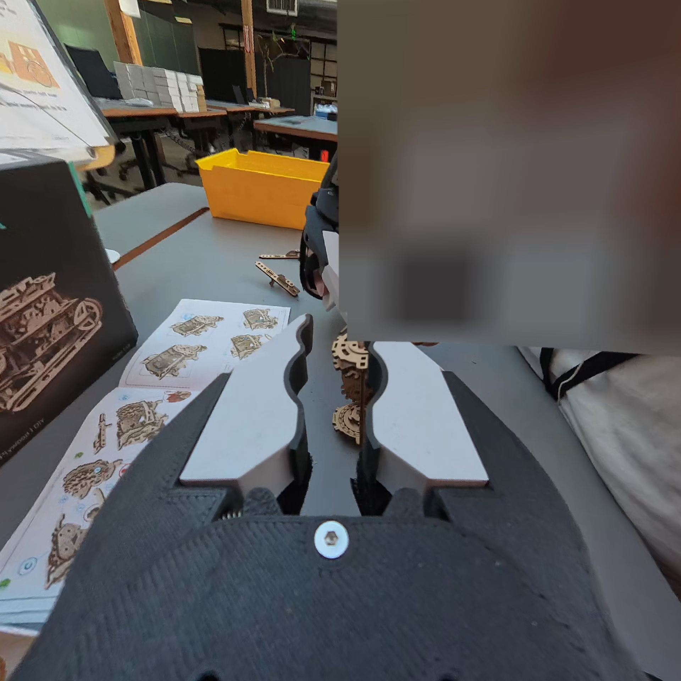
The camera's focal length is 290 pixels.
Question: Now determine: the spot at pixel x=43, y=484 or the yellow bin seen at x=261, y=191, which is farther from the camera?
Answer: yellow bin seen at x=261, y=191

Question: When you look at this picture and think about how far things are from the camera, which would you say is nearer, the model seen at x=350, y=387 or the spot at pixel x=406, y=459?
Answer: spot at pixel x=406, y=459

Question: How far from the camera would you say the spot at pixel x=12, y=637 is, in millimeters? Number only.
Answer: 142

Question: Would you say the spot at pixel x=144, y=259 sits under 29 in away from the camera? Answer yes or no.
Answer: Yes.

